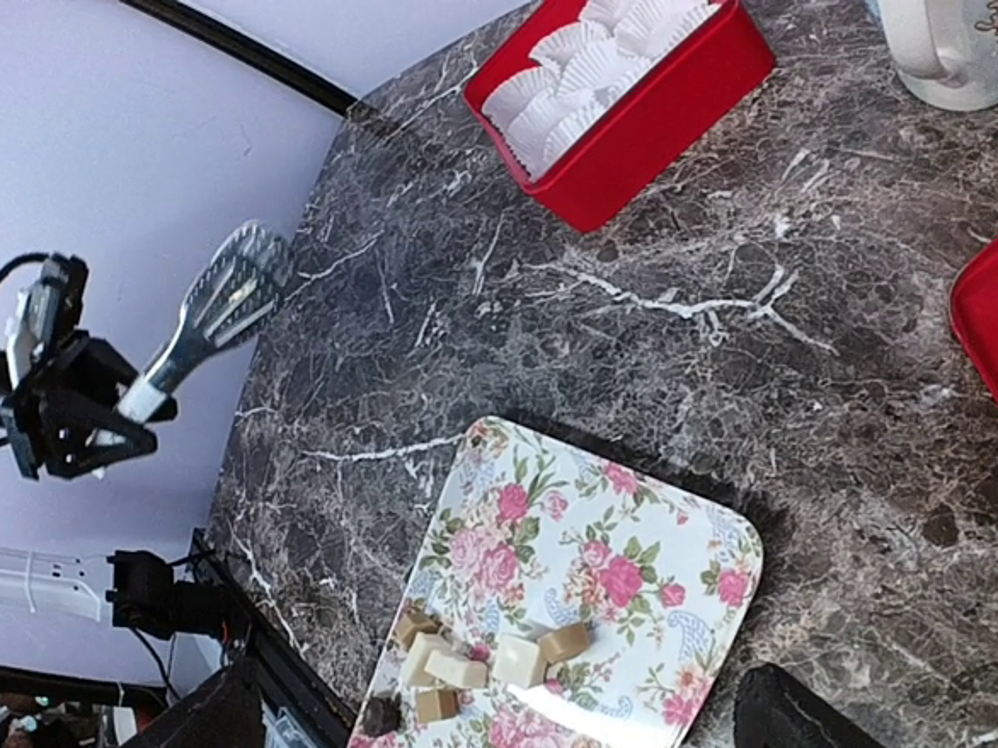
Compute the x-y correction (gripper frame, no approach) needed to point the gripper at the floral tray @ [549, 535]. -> 1.1 inches to the right; 4.6 inches down
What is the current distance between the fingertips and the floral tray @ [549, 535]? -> 9.1 inches
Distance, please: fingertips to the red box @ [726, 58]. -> 13.5 inches
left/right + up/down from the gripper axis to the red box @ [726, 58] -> 5.2 inches to the right; 5.9 inches up
